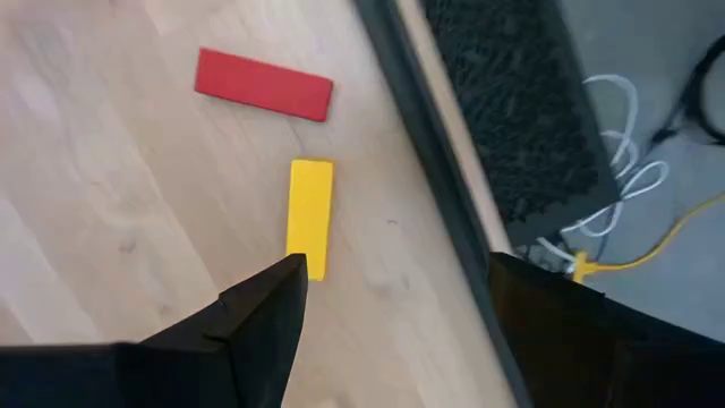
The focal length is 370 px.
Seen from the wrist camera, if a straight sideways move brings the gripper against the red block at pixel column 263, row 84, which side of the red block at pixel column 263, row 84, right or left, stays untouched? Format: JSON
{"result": "left"}
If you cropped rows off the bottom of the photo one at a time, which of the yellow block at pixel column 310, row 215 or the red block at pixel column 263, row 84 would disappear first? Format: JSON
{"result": "the yellow block"}
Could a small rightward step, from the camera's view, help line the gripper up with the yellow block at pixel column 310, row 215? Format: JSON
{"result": "no"}
